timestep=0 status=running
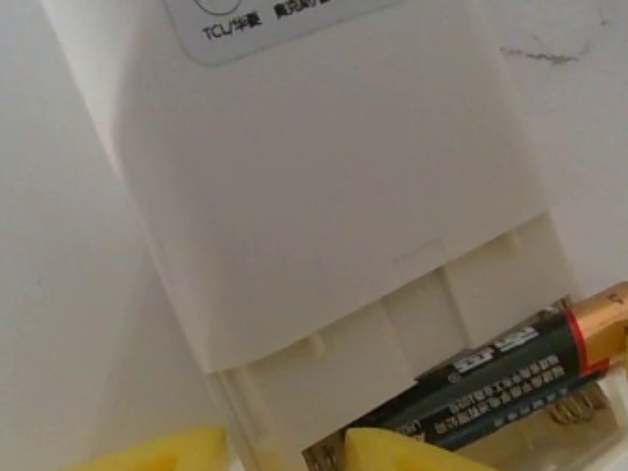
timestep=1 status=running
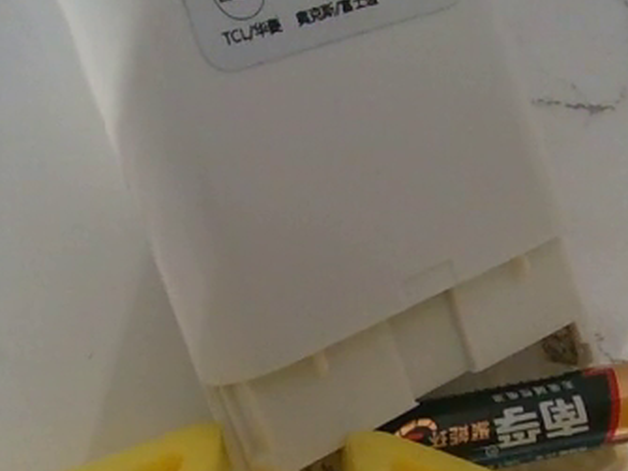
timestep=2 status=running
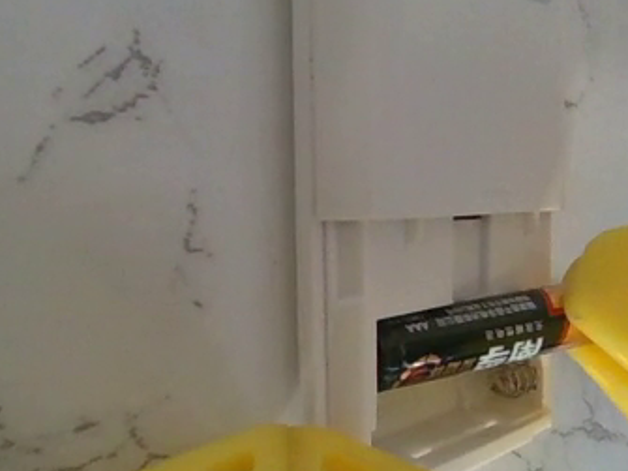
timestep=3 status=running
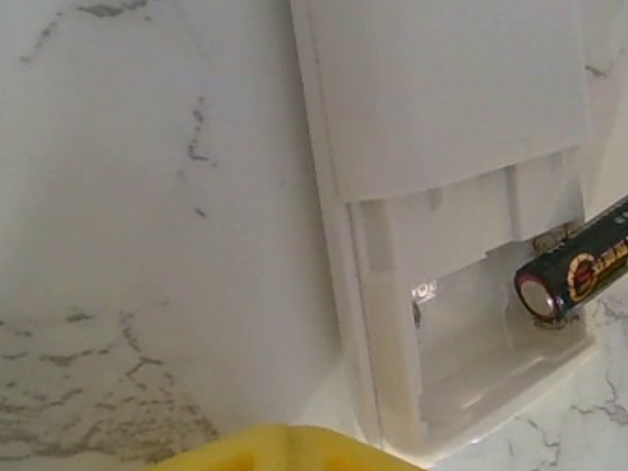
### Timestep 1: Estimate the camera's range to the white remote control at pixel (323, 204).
8.4 cm.

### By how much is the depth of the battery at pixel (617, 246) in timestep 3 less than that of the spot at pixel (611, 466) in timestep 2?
6.1 cm.

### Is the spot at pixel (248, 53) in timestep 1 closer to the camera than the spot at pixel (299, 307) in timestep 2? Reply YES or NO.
YES.

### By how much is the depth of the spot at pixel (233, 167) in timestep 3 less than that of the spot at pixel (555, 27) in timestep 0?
3.3 cm.

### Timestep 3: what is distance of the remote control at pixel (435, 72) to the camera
9.4 cm.

